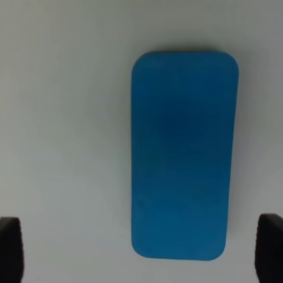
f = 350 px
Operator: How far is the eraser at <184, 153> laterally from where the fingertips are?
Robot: right 2.3 cm
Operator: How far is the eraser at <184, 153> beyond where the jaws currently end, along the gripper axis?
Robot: 6.2 cm
